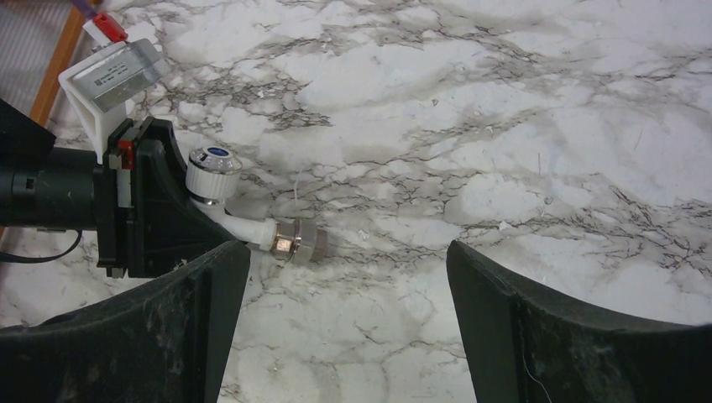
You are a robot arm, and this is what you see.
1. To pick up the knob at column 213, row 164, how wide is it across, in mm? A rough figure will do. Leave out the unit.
35
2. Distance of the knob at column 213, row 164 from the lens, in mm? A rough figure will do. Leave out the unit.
264
